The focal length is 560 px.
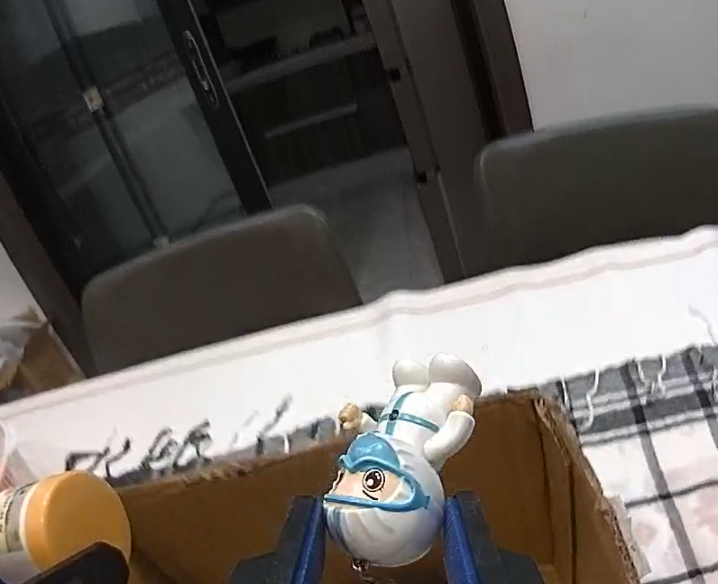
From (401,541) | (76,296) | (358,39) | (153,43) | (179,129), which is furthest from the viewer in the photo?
(358,39)

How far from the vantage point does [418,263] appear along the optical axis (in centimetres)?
210.3

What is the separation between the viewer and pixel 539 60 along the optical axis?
1208 mm

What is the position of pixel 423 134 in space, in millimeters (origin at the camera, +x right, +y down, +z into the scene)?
(184, -466, 1581)

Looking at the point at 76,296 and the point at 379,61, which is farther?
the point at 379,61

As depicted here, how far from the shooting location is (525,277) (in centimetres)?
56.4

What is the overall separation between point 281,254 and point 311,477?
411 millimetres

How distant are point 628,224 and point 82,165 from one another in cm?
149.0

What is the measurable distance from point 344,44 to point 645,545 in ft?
10.529

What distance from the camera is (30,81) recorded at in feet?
4.447

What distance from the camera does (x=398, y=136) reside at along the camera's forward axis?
3249mm

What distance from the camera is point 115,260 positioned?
1679 mm

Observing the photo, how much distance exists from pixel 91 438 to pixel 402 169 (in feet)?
8.831

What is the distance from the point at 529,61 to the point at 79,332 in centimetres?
160.6

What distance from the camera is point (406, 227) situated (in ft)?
7.899

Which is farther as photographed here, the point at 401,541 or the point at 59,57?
the point at 59,57

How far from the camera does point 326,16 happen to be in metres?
3.170

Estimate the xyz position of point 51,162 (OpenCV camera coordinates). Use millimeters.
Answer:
(-936, -425, 1493)

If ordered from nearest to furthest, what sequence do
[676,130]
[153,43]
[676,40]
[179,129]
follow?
[676,130]
[676,40]
[153,43]
[179,129]

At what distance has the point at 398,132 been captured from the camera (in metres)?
3.238

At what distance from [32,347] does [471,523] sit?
5.974 ft

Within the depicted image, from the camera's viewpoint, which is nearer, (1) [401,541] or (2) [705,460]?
(1) [401,541]

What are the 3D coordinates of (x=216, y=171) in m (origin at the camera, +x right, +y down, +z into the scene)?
(-0.401, -0.349, 1.522)
